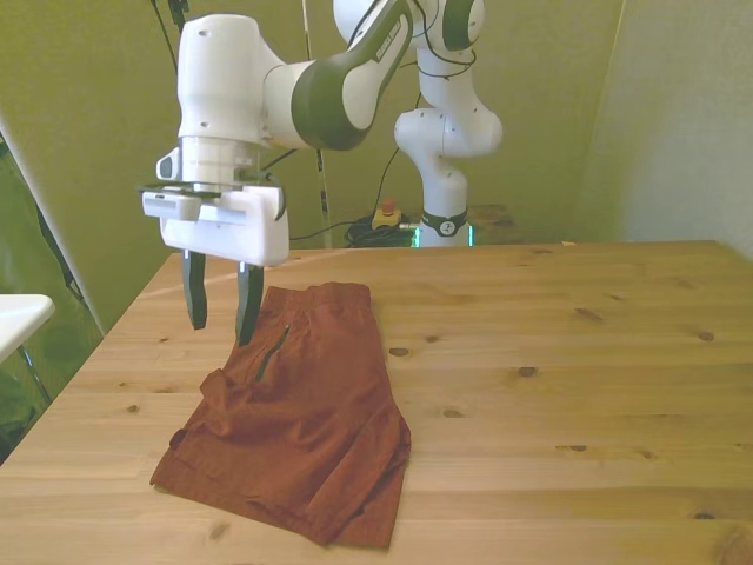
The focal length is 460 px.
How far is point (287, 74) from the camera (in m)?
0.50
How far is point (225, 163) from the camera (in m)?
0.48
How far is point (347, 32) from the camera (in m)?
0.65
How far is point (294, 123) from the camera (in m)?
0.51
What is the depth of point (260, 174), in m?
0.47
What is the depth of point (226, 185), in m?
0.49
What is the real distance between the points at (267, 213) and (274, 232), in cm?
2.0
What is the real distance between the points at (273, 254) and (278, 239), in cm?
1.6
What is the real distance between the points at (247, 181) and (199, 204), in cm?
7.6
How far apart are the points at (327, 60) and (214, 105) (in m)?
0.12
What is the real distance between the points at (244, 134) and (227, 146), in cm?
2.2
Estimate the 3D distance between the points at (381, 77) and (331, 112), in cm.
10.4
